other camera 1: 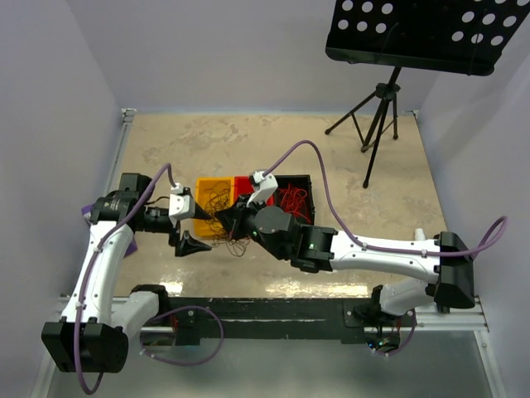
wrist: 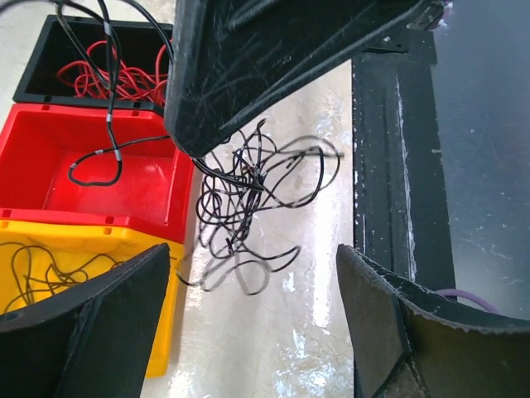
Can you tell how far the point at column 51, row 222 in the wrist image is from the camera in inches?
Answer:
approx. 11.0 in
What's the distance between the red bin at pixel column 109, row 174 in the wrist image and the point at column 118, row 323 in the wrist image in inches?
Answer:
approx. 12.6 in
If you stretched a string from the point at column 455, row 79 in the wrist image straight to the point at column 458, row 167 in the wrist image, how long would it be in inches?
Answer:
approx. 5.6 in
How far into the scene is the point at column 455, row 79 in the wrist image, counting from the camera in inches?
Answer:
approx. 17.8 in
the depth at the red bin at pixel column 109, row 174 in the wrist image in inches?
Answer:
approx. 14.9 in
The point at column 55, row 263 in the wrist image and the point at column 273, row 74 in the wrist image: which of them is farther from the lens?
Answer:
the point at column 55, row 263 in the wrist image
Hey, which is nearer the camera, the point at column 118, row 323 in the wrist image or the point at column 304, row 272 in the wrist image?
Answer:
the point at column 118, row 323 in the wrist image
